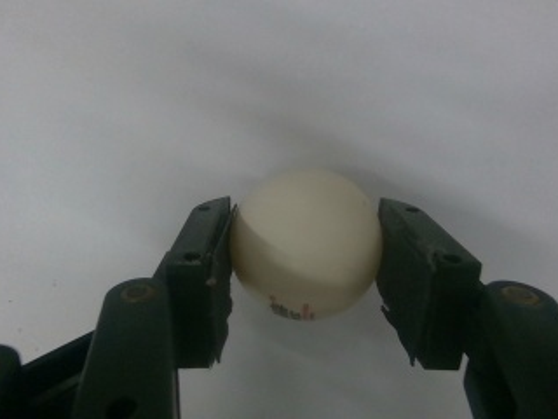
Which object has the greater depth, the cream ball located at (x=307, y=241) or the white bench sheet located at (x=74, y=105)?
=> white bench sheet
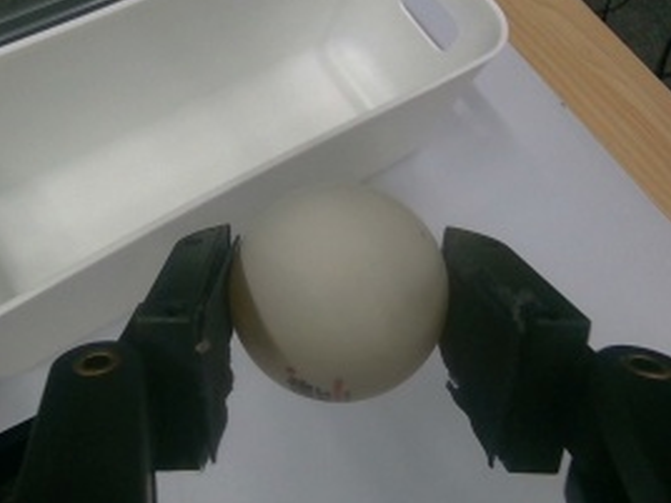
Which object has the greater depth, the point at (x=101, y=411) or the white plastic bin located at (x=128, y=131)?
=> white plastic bin located at (x=128, y=131)
